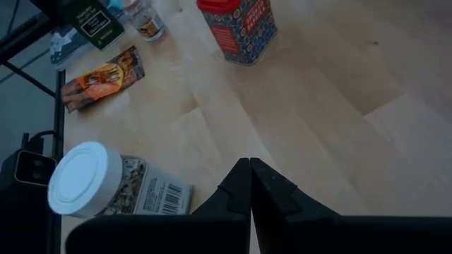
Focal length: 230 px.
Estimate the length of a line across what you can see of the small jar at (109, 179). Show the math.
Actual span ≈ 9.1 cm
Endpoints: (51, 179), (181, 179)
Span in pixels = 181 - 51 = 130 px
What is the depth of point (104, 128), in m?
0.313
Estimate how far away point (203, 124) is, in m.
0.257
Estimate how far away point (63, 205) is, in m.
0.128
